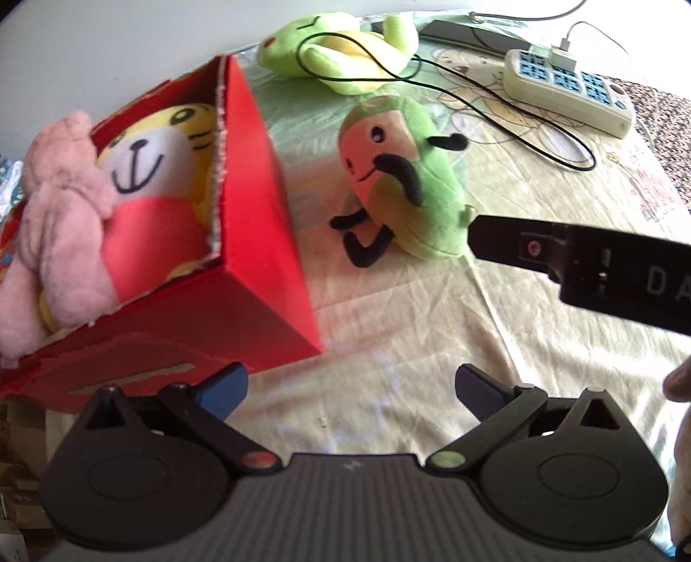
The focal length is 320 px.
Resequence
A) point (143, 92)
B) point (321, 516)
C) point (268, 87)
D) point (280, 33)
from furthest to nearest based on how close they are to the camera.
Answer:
point (143, 92) → point (268, 87) → point (280, 33) → point (321, 516)

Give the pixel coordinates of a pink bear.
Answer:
(57, 225)

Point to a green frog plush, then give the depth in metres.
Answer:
(342, 55), 0.255 metres

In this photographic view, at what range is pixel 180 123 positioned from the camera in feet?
0.517

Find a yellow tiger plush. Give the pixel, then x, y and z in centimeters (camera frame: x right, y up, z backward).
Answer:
[156, 146], at (-11.8, 8.3, -14.9)

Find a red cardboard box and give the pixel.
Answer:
[263,225]

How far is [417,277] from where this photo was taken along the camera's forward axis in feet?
0.732

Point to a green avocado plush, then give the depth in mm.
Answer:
(407,173), 161 mm

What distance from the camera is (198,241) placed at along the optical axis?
0.157 metres

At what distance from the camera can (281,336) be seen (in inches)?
6.42

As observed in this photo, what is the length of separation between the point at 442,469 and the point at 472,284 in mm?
175

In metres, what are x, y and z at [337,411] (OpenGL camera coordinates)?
(-0.012, -0.079, -0.195)

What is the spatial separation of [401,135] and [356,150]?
3.2cm

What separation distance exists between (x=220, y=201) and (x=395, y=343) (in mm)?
143

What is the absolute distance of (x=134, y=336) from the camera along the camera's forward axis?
115 millimetres

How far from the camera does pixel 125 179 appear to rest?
0.468 ft

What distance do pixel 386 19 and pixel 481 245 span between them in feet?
1.052

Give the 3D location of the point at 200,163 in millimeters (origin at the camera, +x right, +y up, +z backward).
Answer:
(-89, 71, -159)

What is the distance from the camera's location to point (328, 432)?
19.0 centimetres

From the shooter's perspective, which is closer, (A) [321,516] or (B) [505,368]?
(A) [321,516]

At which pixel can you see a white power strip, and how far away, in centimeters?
(565,95), 24.5 centimeters

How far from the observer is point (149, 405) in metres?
0.079

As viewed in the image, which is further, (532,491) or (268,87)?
(268,87)
